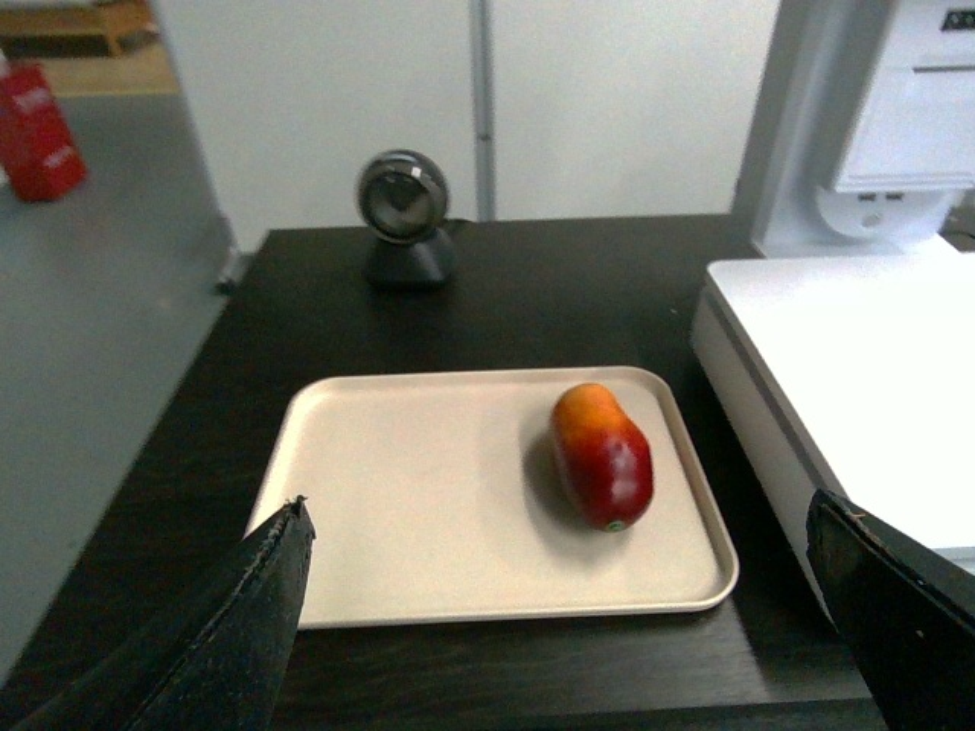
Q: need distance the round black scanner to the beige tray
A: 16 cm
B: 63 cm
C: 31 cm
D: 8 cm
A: C
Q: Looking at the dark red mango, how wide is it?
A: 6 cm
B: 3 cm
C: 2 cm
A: A
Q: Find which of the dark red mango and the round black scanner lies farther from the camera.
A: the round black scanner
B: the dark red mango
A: A
